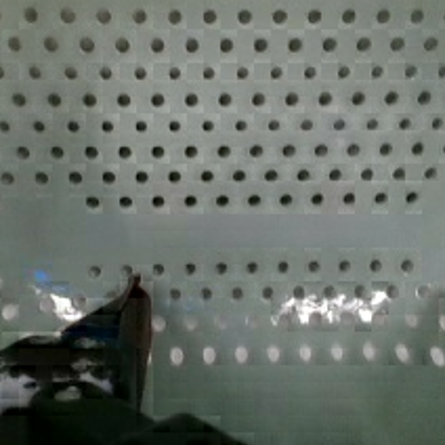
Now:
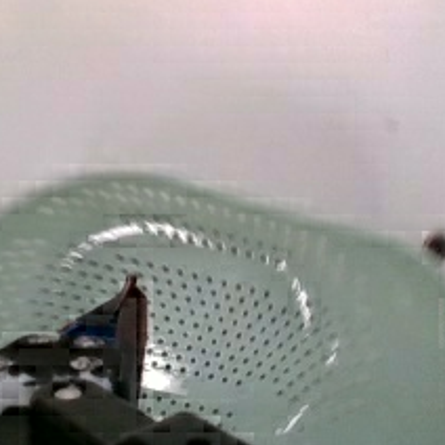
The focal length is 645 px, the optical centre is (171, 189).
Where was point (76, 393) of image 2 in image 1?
on the gripper
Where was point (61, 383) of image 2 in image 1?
on the gripper
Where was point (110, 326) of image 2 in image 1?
on the gripper
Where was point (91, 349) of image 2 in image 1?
on the gripper
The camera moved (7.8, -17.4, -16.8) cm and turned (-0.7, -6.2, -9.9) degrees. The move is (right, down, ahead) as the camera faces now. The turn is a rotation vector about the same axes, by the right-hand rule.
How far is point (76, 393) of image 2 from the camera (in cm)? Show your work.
In image 1: it moves with the camera, so can't triangulate
Estimated depth ≈ 10.1 cm
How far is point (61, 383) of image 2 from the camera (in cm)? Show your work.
In image 1: it moves with the camera, so can't triangulate
Estimated depth ≈ 10.5 cm
